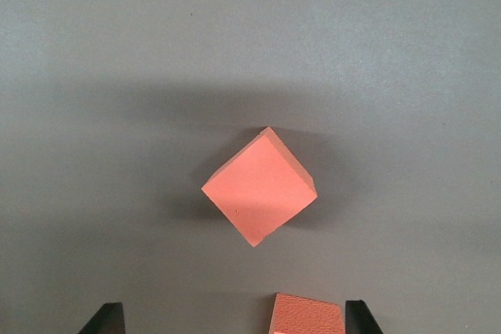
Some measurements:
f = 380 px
the pink block at (263, 185) vertical offset from gripper line, tool frame: Up: 36 mm
the pink block at (263, 185) observed depth: 268 mm
the pink block at (263, 185) horizontal side vs hand: Right
